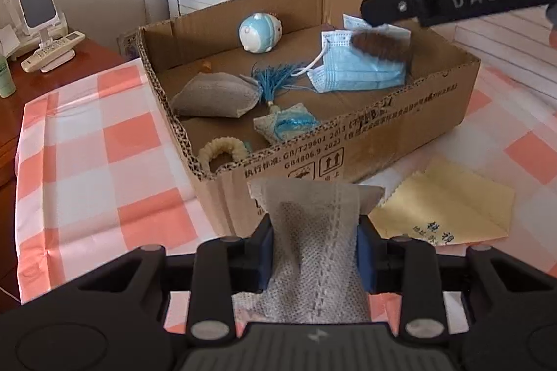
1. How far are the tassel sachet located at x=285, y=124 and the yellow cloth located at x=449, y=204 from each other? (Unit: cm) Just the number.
14.5
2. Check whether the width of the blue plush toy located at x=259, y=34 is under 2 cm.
no
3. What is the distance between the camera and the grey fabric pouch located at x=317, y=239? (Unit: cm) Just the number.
13.5
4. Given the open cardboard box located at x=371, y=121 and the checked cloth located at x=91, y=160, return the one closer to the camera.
open cardboard box
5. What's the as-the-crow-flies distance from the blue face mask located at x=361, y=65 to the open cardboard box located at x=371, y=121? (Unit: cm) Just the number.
11.6
